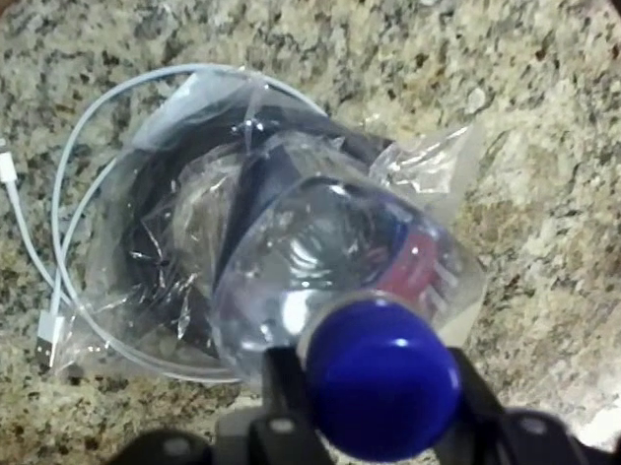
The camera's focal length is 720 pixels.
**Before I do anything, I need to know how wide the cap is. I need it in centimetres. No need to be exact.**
roughly 3cm

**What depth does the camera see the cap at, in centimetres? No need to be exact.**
roughly 14cm

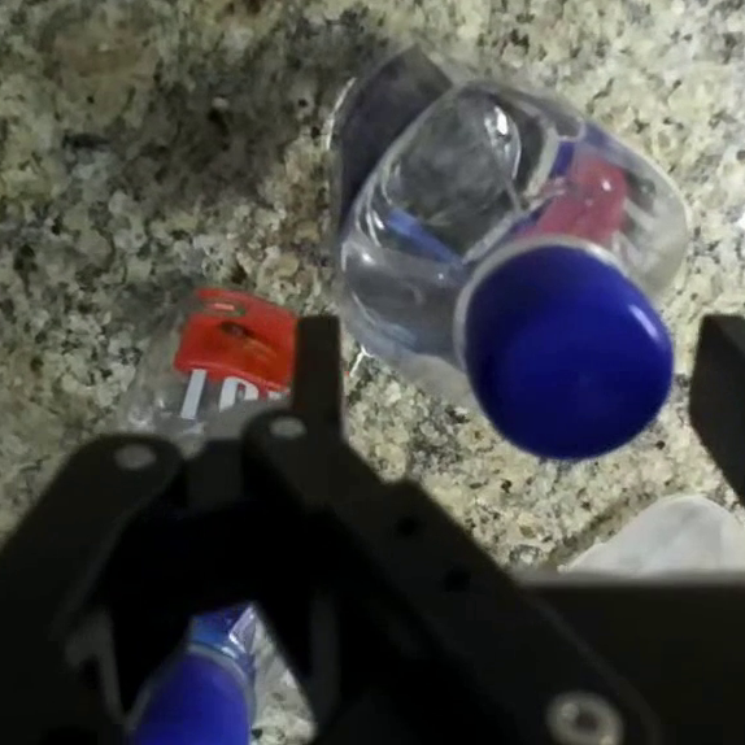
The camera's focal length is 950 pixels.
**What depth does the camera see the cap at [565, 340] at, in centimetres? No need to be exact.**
roughly 14cm

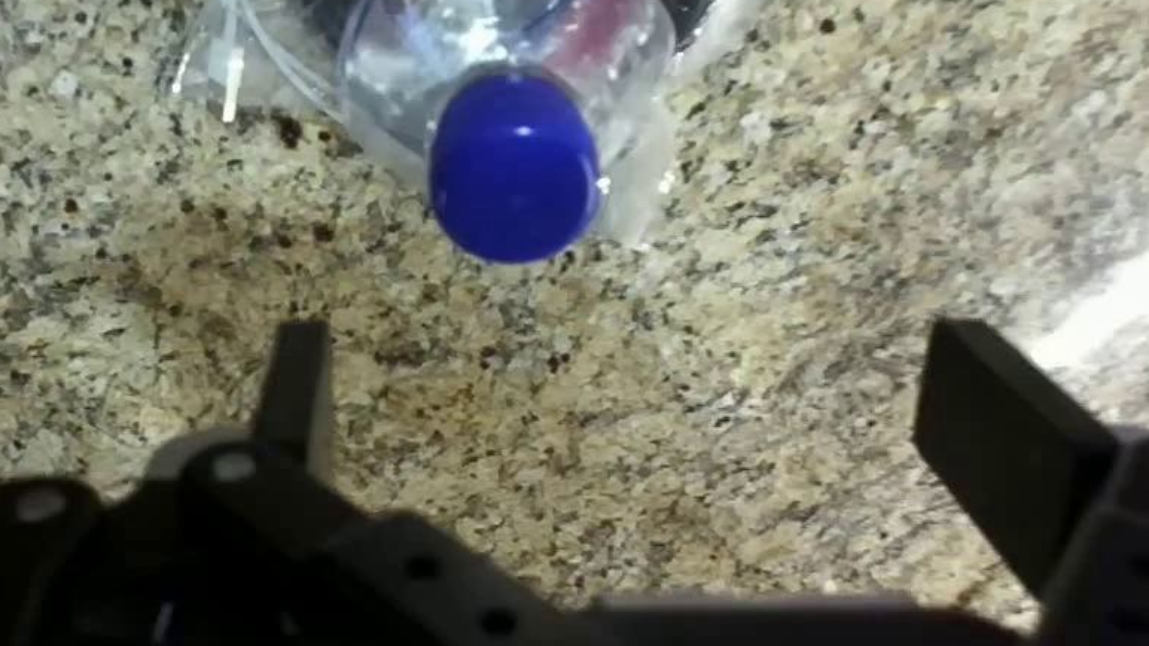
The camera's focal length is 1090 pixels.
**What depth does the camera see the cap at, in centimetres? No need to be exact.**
roughly 18cm

